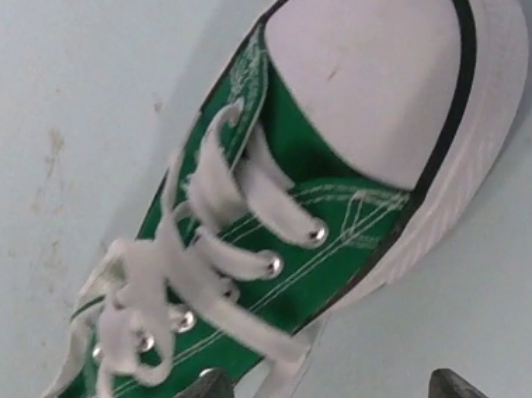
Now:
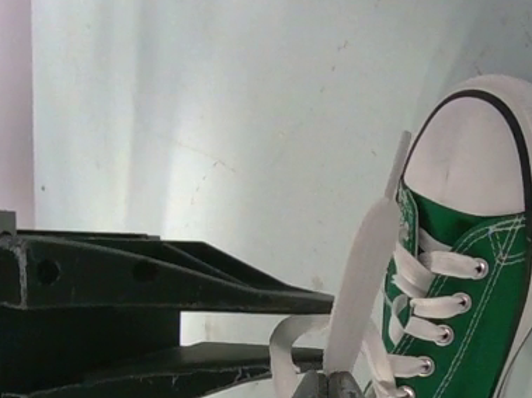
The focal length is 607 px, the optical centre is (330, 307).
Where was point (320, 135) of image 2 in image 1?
out of view
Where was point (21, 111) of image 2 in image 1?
out of view
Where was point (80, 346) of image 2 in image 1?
out of view
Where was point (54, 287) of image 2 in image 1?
moved
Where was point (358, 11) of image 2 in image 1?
out of view
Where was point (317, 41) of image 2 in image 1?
out of view
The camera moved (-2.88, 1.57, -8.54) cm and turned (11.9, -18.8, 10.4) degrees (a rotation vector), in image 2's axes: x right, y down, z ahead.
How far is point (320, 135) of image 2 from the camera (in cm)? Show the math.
Match in image 1: out of view, so can't triangulate
Depth ~ 38.4 cm
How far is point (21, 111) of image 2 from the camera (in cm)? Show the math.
Match in image 1: out of view, so can't triangulate
Depth ~ 74.3 cm
